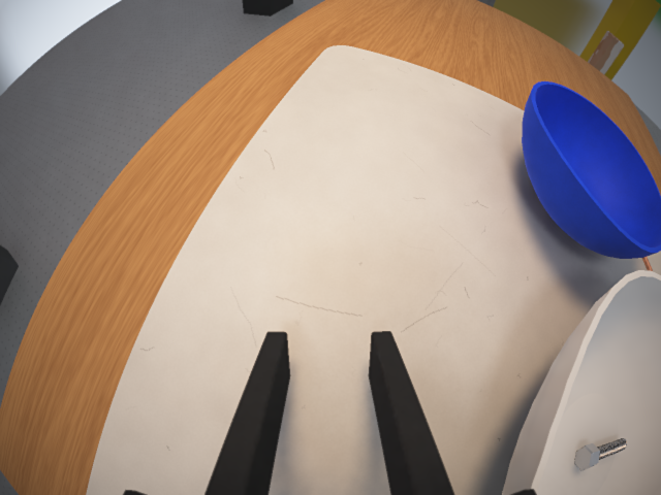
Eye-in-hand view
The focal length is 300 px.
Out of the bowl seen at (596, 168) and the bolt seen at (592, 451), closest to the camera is the bolt.
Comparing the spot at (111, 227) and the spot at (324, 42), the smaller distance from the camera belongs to the spot at (111, 227).
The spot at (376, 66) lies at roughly 0.199 m from the camera.
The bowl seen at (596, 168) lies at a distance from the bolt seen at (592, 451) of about 0.195 m.
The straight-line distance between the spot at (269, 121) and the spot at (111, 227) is 0.109 m.
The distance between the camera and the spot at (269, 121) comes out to 0.164 m.
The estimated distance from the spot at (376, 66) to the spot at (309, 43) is 0.064 m.
